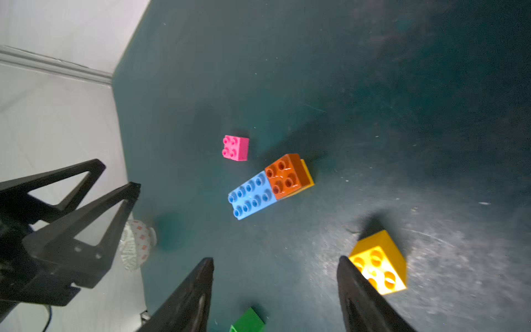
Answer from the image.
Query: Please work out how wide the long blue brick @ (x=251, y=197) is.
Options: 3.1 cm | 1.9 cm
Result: 3.1 cm
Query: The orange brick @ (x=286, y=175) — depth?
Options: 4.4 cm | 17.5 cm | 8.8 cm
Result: 17.5 cm
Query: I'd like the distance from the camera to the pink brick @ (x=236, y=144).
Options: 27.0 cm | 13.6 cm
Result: 27.0 cm
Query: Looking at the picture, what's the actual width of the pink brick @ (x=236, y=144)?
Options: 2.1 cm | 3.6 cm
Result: 3.6 cm
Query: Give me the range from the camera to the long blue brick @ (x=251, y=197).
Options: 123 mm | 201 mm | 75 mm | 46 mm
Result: 201 mm
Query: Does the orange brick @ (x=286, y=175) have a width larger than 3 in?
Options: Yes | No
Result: No
